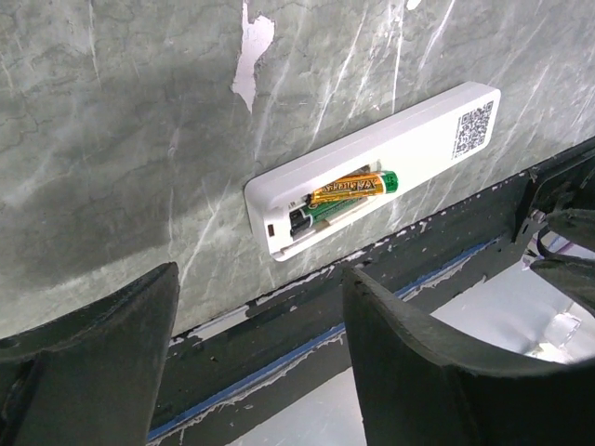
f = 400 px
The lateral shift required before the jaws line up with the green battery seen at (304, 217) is 0.019 metres right.
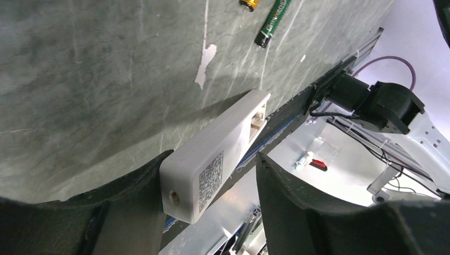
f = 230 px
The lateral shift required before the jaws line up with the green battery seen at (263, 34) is 0.035 metres right.
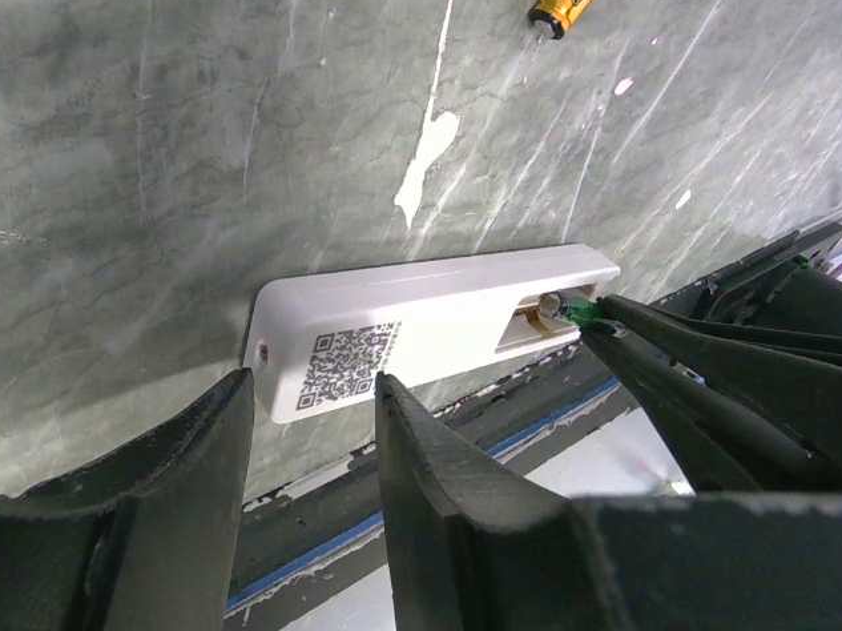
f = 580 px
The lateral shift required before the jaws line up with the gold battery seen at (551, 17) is 0.058 metres right.
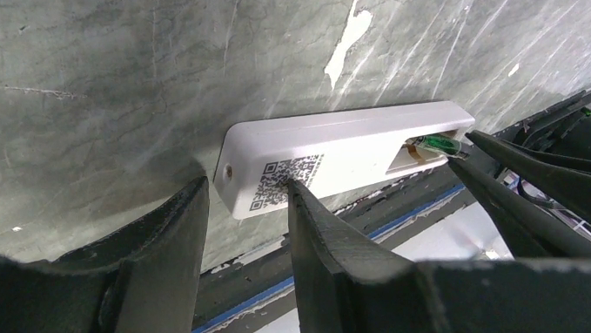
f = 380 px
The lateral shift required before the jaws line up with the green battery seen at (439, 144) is 0.098 metres right.
